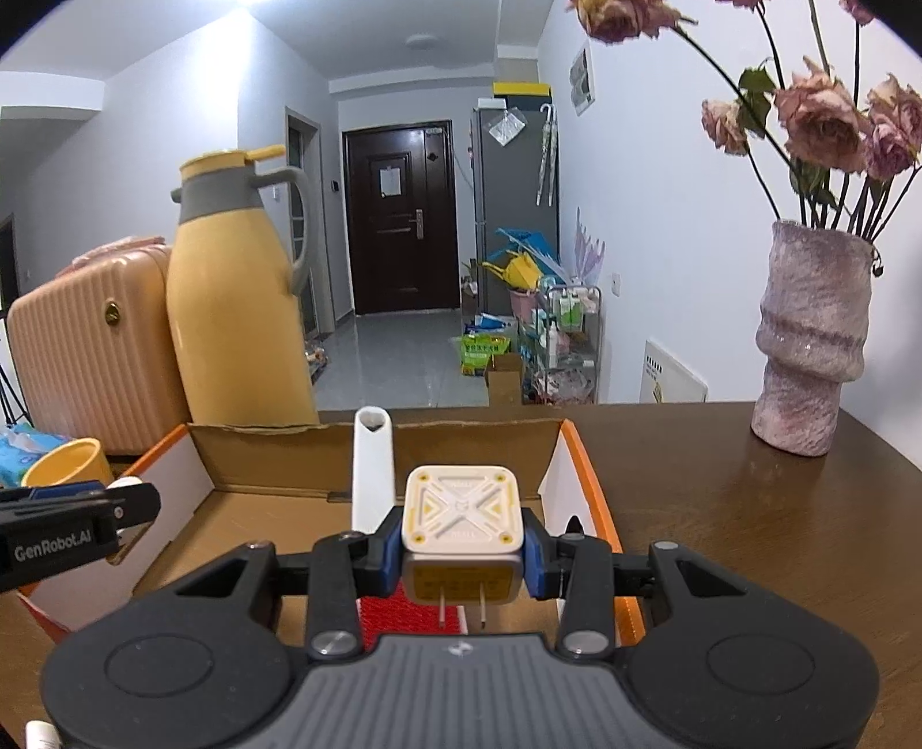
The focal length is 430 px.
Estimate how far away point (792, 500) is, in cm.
29.9
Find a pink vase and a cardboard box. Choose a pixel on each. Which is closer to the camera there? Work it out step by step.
Pink vase: at (811, 336), depth: about 30.6 cm
Cardboard box: at (504, 373), depth: about 204.3 cm
Compare the depths: 30.6 < 204.3
Answer: pink vase
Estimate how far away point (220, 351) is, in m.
0.35
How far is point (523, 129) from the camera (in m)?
2.35
